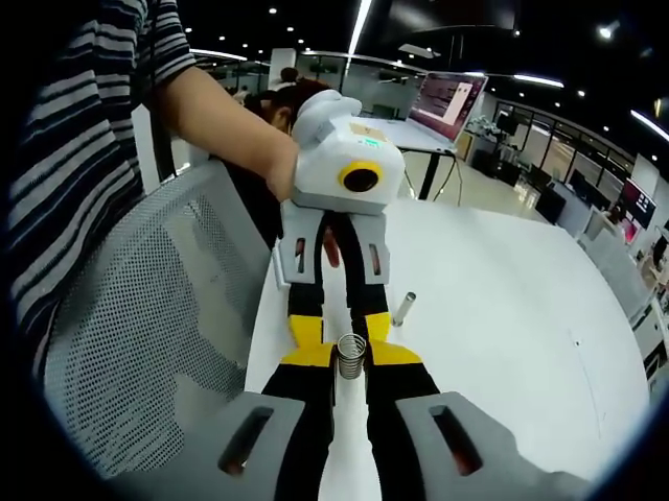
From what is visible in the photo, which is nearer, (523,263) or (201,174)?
(201,174)

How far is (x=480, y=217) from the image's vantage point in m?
0.548

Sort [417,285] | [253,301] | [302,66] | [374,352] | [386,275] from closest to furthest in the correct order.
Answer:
1. [374,352]
2. [386,275]
3. [253,301]
4. [417,285]
5. [302,66]

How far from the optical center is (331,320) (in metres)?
0.262

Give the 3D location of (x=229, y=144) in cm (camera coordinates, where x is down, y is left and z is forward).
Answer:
(-10.9, 12.2, 19.5)

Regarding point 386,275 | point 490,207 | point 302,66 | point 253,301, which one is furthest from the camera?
point 302,66

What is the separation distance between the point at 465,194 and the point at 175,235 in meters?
3.336

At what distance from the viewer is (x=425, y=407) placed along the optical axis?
0.048m

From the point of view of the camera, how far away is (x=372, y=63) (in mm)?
4128

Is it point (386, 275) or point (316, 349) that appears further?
point (386, 275)

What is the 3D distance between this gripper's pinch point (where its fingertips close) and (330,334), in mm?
131

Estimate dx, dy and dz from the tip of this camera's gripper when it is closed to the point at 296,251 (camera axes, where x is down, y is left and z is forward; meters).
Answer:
(-0.059, 0.037, 0.027)

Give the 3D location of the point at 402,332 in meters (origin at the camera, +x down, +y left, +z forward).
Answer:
(0.109, -0.075, 0.259)

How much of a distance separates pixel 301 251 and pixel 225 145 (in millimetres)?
154

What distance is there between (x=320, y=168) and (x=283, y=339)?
19.5 cm

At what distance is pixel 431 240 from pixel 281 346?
34.1 centimetres

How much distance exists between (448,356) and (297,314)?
211 millimetres

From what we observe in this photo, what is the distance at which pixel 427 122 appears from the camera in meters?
0.598

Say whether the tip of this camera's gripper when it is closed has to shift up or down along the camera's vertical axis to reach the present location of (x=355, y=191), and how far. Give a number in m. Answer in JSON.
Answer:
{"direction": "up", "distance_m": 0.099}

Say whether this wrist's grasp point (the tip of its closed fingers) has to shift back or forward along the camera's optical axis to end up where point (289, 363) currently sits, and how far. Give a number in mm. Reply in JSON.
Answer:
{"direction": "back", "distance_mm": 43}

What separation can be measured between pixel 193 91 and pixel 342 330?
0.343 m

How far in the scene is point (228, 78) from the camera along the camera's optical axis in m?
3.840

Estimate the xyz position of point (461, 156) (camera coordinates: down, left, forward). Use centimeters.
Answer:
(-203.7, -263.5, 415.6)

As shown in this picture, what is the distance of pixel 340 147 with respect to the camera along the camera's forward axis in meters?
0.119

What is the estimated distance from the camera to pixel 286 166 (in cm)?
19.1

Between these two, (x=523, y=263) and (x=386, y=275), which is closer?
(x=386, y=275)

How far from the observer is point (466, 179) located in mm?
3458
